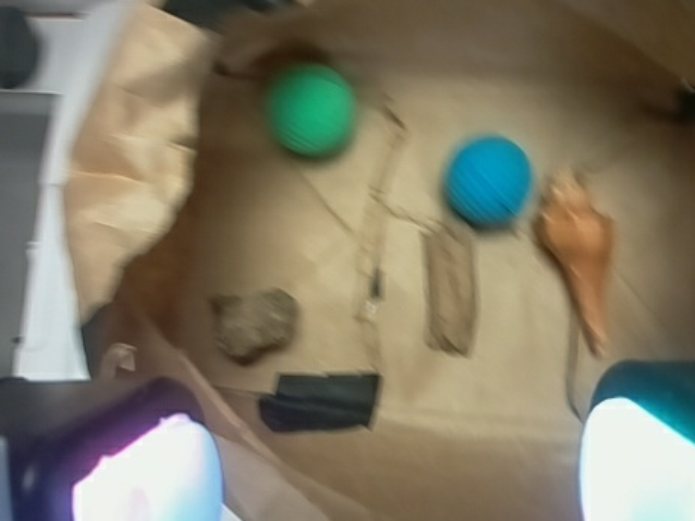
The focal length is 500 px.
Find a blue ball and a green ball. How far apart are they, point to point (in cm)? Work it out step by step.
Blue ball: pixel (491, 174), depth ≈ 21.9 cm
Green ball: pixel (309, 97), depth ≈ 22.0 cm
Gap across the image ≈ 8.7 cm
Depth gap = 22.0 - 21.9 = 0.1 cm
Total distance = √(gap across the image² + depth gap²) = √(8.7² + 0.1²) = 8.7 cm
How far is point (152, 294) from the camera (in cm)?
22.5
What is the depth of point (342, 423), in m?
0.228
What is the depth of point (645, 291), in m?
0.239
